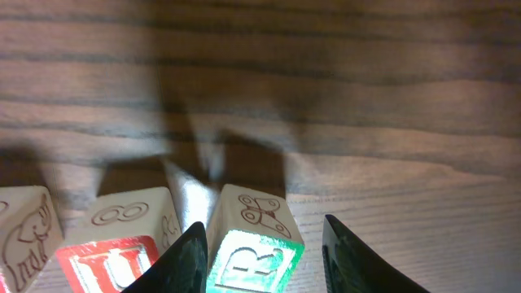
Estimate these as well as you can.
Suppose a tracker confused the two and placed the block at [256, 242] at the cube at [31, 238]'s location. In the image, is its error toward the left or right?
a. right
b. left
b. left
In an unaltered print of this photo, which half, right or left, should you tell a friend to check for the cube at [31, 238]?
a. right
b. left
b. left
